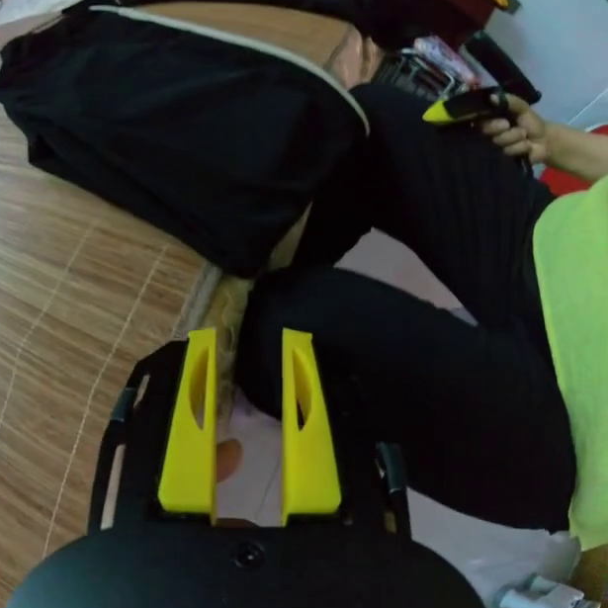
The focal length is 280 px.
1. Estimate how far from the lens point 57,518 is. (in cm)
11 cm.
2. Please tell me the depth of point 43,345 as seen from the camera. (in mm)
150 mm.
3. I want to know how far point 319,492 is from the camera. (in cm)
6 cm.
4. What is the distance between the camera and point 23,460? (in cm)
12 cm.
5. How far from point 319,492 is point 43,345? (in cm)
22 cm.
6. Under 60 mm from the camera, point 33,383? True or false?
False.
